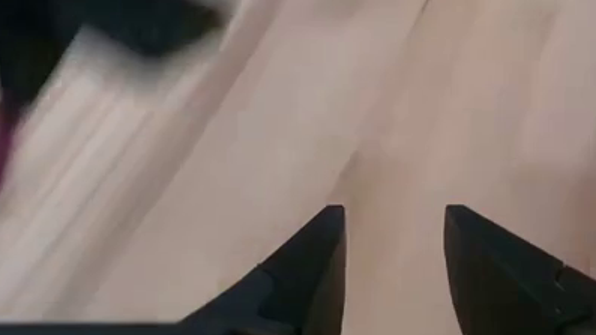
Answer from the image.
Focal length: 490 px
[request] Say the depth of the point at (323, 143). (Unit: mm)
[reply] The point at (323, 143) sits about 315 mm away.
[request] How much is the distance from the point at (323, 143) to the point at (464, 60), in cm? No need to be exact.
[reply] I get 11 cm.
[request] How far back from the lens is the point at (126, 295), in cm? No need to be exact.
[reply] 30 cm from the camera.
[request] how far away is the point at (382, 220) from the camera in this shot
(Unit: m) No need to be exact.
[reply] It's about 0.28 m away.
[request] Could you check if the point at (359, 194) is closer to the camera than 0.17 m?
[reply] nope
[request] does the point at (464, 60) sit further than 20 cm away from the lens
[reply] yep
